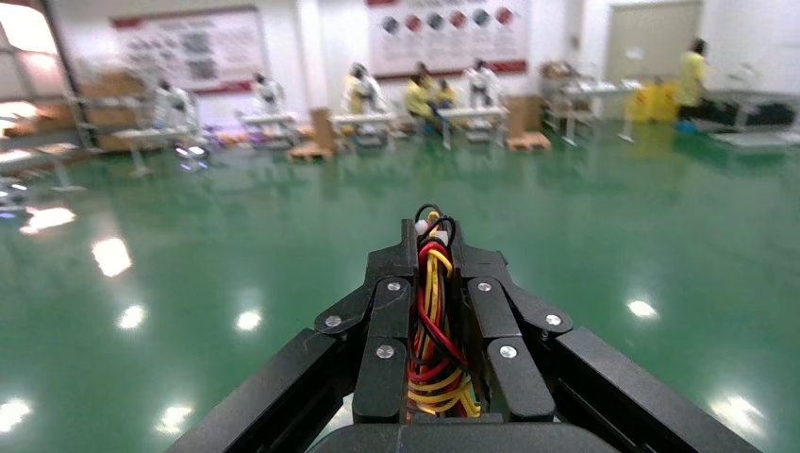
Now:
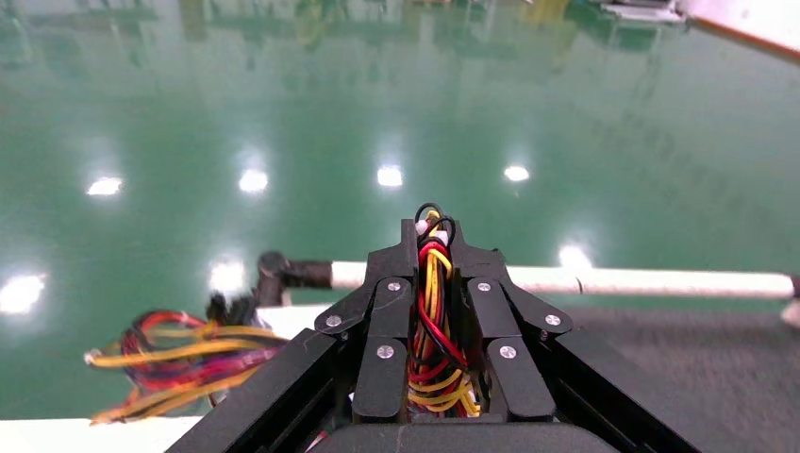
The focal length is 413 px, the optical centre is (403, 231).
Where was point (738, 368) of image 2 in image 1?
out of view
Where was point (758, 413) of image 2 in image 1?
out of view
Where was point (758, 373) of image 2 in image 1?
out of view
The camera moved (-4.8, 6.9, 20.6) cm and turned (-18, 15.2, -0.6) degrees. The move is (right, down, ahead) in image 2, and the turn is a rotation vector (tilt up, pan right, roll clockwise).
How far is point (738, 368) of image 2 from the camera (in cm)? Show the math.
Same point in image 1: out of view, so can't triangulate
Estimated depth ≈ 45.2 cm
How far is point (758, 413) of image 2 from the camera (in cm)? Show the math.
Same point in image 1: out of view, so can't triangulate
Estimated depth ≈ 41.2 cm
